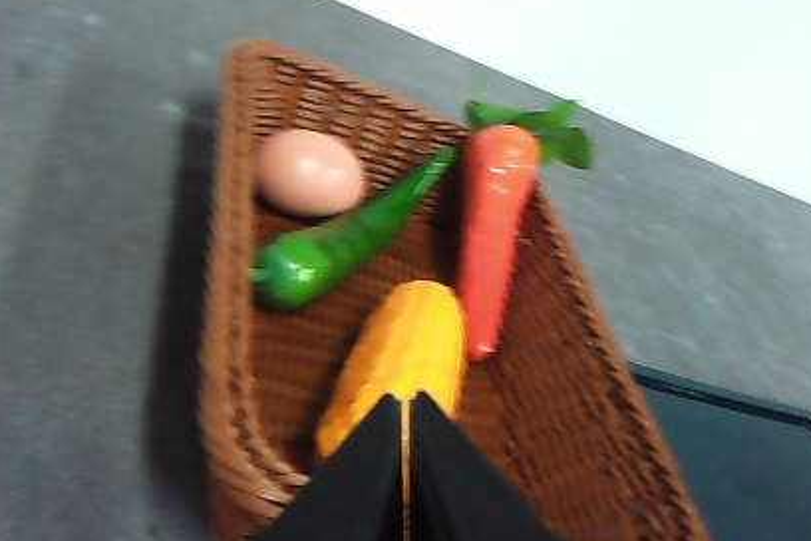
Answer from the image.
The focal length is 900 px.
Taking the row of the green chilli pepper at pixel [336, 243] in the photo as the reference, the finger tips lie below it.
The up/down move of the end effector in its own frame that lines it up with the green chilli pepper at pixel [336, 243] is 3.6 inches down.
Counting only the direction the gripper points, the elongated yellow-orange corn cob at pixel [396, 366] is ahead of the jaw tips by 7.5 inches.
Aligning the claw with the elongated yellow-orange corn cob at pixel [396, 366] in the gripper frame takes 0.2 inches left and 4.2 inches down.
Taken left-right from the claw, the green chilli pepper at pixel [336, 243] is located 1.3 inches left.
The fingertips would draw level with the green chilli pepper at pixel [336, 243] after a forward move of 10.7 inches.
